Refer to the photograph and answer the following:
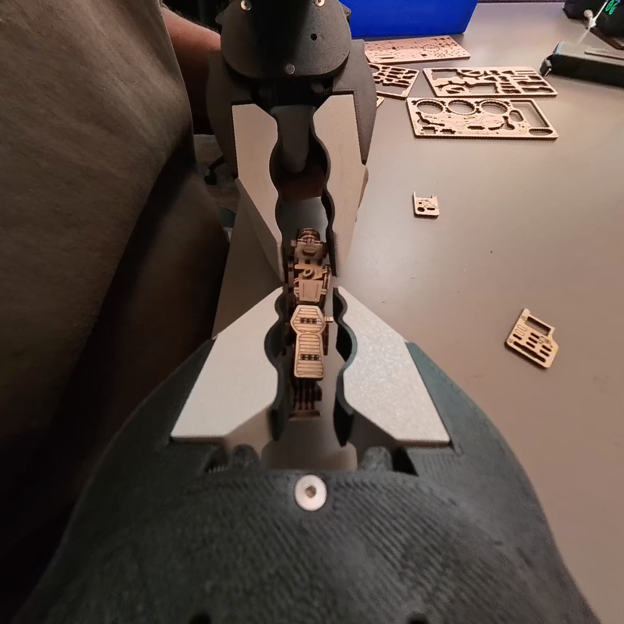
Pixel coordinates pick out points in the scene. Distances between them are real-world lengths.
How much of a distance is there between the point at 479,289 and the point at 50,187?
0.259m

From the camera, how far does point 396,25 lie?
1.507 feet

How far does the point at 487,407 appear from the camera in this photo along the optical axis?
0.163 m

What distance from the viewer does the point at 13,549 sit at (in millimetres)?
119

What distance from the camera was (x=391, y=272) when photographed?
0.215 meters

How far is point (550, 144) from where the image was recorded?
30.5cm

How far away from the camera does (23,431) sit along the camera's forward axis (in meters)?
0.098

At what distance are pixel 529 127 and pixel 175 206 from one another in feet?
1.348

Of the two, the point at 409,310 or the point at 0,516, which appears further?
the point at 409,310

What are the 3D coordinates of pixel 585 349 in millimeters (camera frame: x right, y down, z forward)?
(189, 26, 181)

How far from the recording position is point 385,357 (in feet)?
0.283

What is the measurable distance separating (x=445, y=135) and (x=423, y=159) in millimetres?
55

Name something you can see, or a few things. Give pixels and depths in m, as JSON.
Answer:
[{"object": "blue bin", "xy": [405, 17], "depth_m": 0.449}, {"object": "slatted seat plates", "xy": [309, 341], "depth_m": 0.131}]

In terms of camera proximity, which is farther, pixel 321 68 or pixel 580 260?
pixel 580 260

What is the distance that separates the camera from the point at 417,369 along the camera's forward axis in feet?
0.270

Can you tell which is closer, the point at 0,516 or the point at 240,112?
the point at 0,516

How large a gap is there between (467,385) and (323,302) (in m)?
0.111

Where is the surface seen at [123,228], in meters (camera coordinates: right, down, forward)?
(-0.097, -0.043, 0.134)
